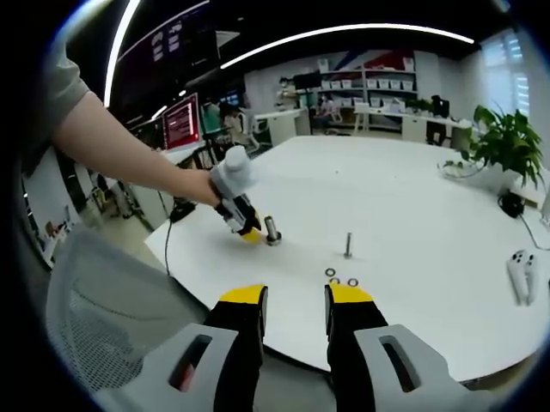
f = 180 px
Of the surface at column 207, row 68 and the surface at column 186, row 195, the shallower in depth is the surface at column 186, row 195.
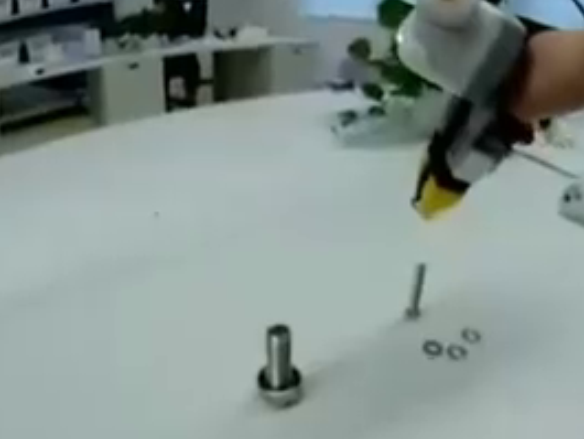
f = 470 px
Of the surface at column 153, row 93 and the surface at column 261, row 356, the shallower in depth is the surface at column 261, row 356.
